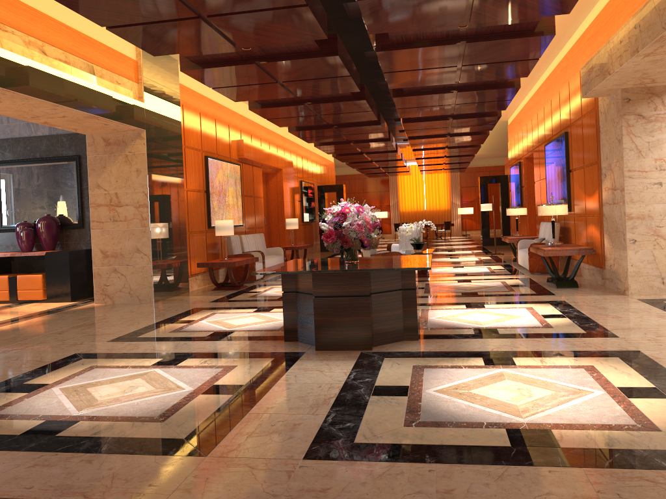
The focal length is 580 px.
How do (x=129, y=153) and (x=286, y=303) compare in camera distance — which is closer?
(x=286, y=303)

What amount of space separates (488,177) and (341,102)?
11.5 metres

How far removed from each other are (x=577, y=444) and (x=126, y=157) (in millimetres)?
8026

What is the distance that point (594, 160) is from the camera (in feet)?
28.9

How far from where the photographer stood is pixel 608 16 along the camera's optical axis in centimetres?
788

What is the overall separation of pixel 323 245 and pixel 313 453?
61.3 ft

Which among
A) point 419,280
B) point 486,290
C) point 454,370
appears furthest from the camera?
point 419,280

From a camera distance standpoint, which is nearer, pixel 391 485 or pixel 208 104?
pixel 391 485

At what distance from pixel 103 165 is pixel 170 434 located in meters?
6.89

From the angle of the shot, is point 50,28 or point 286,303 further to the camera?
point 50,28

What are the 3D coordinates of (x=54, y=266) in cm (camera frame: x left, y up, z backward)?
(469, -67, -971)

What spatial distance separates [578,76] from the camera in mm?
9498

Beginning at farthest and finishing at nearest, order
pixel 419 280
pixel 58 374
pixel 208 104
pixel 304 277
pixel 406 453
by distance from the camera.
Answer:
pixel 208 104 > pixel 419 280 > pixel 304 277 > pixel 58 374 > pixel 406 453

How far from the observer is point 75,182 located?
1045 centimetres

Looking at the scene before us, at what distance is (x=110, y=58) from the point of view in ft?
27.3

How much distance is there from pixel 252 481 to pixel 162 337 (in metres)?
3.86

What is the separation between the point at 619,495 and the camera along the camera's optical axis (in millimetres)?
2363

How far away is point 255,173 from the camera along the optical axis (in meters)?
14.7

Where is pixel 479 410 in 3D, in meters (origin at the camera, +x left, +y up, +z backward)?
(-0.88, -1.11, -3.46)

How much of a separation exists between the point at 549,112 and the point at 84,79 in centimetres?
892

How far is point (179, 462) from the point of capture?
9.51ft

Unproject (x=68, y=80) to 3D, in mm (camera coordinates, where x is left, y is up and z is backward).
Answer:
(3304, 1829, -7203)

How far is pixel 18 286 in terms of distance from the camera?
9.84m
